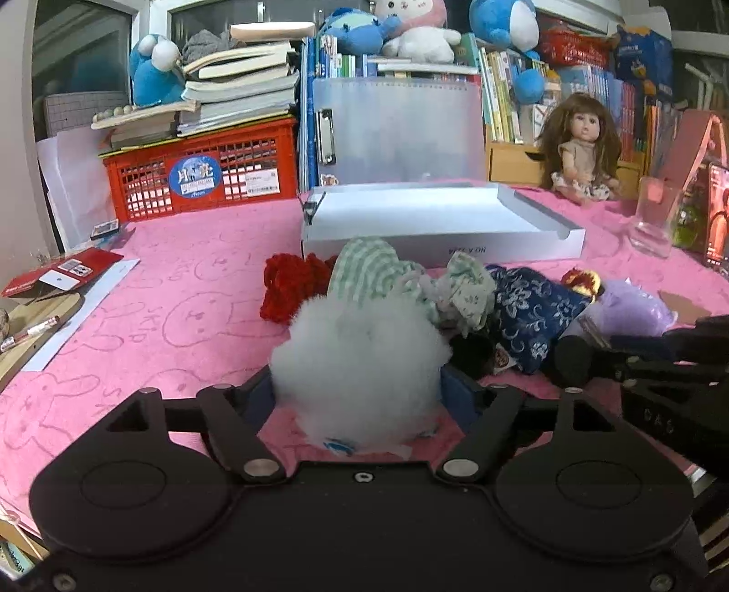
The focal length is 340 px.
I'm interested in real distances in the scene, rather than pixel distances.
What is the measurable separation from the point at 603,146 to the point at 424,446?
2.301 ft

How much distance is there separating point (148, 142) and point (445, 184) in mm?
536

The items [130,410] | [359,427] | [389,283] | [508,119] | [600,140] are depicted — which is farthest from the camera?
[508,119]

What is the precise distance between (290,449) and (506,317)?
0.145m

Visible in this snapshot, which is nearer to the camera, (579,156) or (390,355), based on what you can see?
(390,355)

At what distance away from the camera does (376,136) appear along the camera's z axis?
57.2 cm

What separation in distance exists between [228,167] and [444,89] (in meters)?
0.428

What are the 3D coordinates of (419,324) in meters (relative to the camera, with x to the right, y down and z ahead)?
(0.026, 0.017, 0.157)

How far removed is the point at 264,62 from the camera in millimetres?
462

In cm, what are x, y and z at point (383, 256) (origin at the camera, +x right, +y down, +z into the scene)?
(1.1, -1.7, 19.0)

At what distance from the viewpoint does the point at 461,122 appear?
0.579 metres

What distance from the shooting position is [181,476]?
0.168 feet

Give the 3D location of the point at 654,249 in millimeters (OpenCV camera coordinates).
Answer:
(399, -52, 336)

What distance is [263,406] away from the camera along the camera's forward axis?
0.383ft

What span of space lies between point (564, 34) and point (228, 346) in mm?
942

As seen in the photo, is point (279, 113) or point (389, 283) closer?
point (389, 283)

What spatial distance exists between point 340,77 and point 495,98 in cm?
35.3

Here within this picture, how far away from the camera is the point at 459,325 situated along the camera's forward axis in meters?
0.195

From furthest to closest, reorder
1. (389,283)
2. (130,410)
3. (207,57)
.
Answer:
(207,57) > (389,283) > (130,410)

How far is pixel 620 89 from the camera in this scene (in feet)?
1.904

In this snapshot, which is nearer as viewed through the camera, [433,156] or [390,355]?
[390,355]

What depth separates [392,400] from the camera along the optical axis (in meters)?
0.128

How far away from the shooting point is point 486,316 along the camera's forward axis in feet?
0.654
